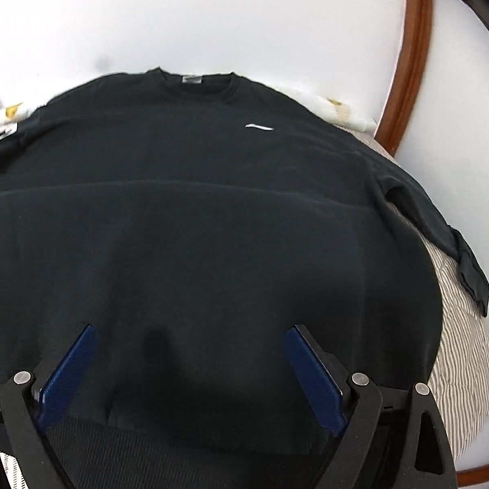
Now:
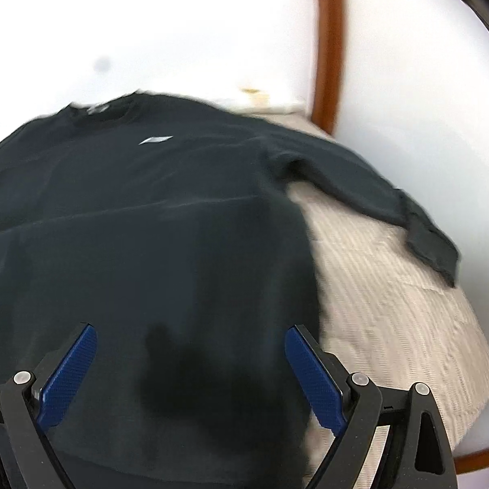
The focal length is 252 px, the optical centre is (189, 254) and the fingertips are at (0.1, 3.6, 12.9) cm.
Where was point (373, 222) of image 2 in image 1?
[438, 250]
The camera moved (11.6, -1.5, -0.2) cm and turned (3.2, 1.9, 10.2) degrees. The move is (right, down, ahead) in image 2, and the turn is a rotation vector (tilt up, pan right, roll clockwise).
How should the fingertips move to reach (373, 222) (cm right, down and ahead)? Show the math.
In image 1: (438, 250)
Lens distortion: too large to triangulate
Estimated depth: about 22.0 cm
Right of the camera: about 20.2 cm
Down from the camera: about -3.6 cm
From the fingertips = (right, down, depth) - fingertips = (20.2, -3.6, 22.0) - (0.1, 3.6, 12.9) = (20.1, -7.2, 9.1) cm
Between the fingers? no
